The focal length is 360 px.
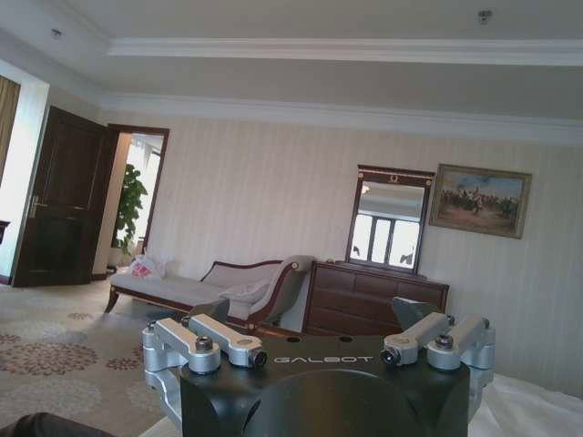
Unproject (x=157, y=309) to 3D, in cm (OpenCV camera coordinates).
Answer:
(-146.2, 94.2, 385.5)

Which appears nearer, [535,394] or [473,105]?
[535,394]

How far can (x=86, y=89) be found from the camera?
4.236m

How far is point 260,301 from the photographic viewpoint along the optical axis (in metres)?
3.071

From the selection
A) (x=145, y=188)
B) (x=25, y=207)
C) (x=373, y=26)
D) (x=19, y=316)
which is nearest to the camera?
(x=373, y=26)

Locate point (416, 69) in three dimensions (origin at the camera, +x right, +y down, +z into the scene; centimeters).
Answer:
(95.2, -117.7, 274.4)

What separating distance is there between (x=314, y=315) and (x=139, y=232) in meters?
2.927

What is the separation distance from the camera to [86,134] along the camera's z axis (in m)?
4.220

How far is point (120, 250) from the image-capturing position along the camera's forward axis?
16.547ft

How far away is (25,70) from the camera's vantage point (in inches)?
139.56

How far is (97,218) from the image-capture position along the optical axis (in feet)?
14.598

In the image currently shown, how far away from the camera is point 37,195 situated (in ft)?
12.472

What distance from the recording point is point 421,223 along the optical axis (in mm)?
3420

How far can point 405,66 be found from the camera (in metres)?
2.742

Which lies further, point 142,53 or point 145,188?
point 145,188

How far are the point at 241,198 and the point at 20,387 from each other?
99.10 inches

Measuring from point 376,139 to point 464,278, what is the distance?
1.578 m

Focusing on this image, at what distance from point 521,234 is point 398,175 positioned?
47.68 inches

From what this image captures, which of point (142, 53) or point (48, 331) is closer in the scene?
point (48, 331)

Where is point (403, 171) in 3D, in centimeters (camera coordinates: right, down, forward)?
(106.6, -49.4, 346.6)

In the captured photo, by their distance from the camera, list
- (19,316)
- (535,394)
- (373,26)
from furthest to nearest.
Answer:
(19,316) > (373,26) > (535,394)

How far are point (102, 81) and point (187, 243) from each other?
215.5 cm

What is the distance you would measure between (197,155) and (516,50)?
10.406 ft
